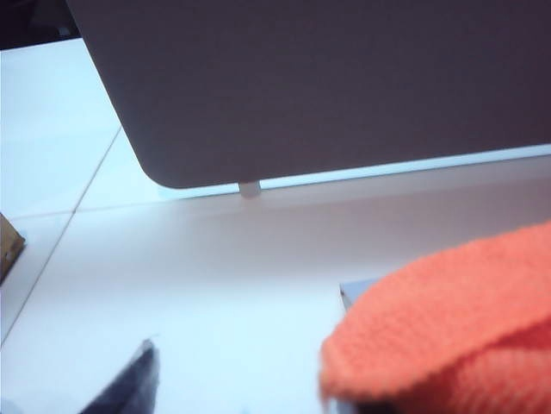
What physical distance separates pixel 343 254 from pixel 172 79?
0.210m

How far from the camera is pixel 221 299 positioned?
1.069 ft

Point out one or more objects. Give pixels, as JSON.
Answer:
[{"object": "cloth", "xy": [448, 332]}]

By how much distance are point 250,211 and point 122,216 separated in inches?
5.63

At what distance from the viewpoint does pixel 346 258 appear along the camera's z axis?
1.122 ft

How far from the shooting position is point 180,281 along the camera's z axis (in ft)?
1.137

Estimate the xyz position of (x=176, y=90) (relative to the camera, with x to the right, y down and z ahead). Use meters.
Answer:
(-0.091, -0.102, 0.338)

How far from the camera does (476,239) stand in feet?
1.116

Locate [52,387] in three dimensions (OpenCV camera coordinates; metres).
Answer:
(-0.168, 0.131, 0.286)

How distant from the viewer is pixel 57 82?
0.779 metres

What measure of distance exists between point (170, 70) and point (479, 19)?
0.826 ft

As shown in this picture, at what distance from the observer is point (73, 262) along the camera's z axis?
384 millimetres

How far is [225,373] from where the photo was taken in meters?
0.277

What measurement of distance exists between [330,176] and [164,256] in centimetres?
19.3

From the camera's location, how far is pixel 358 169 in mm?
432

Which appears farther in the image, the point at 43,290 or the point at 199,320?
the point at 43,290

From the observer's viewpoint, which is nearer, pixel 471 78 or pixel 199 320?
pixel 199 320

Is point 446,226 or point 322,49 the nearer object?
point 322,49
